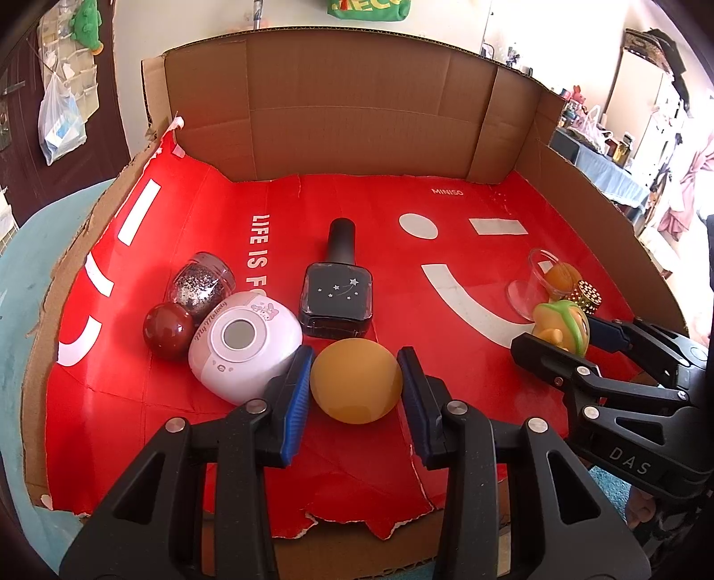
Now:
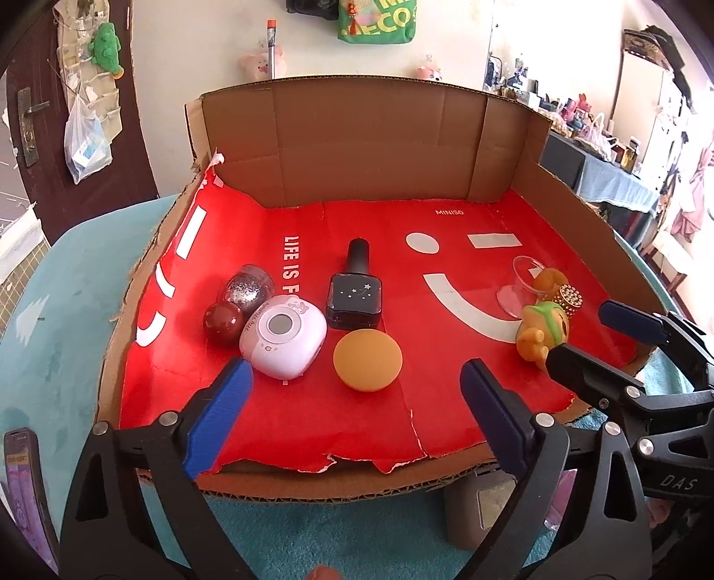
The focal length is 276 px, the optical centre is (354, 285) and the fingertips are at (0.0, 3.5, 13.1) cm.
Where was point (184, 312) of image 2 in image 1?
[125, 314]
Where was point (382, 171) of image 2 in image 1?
[372, 141]
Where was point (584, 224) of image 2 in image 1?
[598, 215]
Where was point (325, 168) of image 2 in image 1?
[304, 135]
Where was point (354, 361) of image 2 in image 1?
[337, 383]
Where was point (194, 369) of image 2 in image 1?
[135, 389]
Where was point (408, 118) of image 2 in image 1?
[407, 81]
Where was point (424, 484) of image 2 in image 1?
[435, 558]
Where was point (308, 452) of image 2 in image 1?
[281, 511]
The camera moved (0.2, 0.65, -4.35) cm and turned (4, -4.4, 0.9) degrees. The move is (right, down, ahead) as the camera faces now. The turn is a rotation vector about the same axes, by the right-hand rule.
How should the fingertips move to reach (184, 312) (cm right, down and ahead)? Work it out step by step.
In image 1: (125, 314)
Lens distortion: too large to triangulate
Depth ≈ 15.4 cm
Right of the camera ≈ -11.0 cm
Down from the camera ≈ 1.8 cm
From the fingertips = (right, down, depth) − fingertips = (-11.0, 1.8, 15.4) − (0.0, 3.5, 13.1) = (-11.0, -1.7, 2.3) cm
If I closed now, would that point be between the fingertips? no
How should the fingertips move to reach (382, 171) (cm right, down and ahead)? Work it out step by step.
In image 1: (372, 141)
Lens distortion: too large to triangulate
Depth ≈ 27.2 cm
Right of the camera ≈ 2.9 cm
Down from the camera ≈ -11.9 cm
From the fingertips = (right, down, depth) − fingertips = (2.9, -11.9, 27.2) − (0.0, 3.5, 13.1) = (2.9, -15.4, 14.1) cm
If I closed now, would that point be between the fingertips? no
